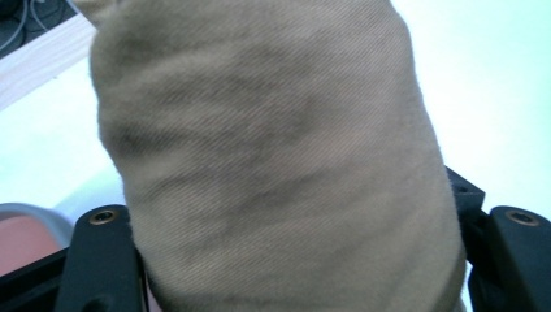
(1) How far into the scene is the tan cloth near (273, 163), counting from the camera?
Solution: 5.5 cm
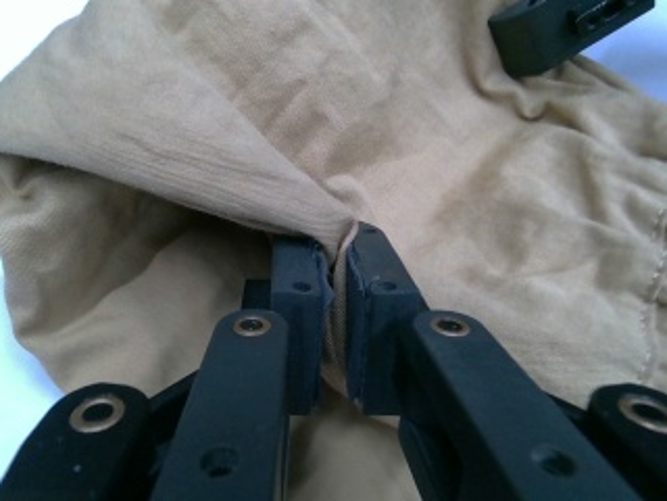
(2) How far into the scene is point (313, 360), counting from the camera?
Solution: 8.5 cm
